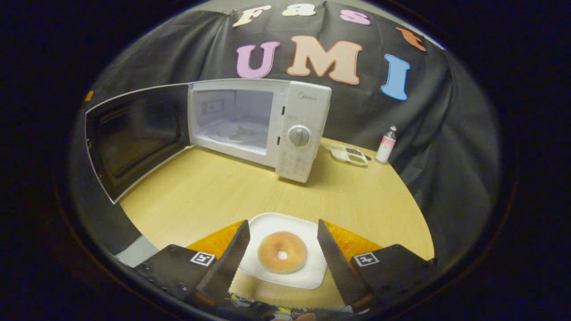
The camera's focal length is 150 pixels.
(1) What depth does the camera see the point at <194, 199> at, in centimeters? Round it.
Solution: It's 24 centimeters away.
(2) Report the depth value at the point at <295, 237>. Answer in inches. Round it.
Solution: 7 inches or so.
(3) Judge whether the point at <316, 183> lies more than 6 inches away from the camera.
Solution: Yes
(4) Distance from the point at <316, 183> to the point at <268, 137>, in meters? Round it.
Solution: That's roughly 0.18 meters.
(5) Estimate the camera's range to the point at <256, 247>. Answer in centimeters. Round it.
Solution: 18 centimeters from the camera.
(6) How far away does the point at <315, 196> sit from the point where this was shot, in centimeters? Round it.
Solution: Close to 31 centimeters.
